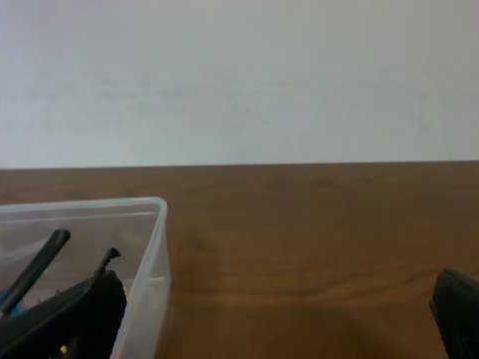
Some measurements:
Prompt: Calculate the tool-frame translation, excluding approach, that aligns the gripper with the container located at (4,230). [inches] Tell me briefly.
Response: The gripper should go 10.6 in left and 4.3 in down.

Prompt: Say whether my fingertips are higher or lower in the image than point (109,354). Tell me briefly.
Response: The fingertips are higher in the image.

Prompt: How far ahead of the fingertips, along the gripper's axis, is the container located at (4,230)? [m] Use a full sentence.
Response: The approach depth from the fingertips to the container located at (4,230) is about 0.194 m.

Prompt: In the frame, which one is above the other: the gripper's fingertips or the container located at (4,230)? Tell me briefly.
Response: In the frame, the container located at (4,230) is above the gripper's fingertips.

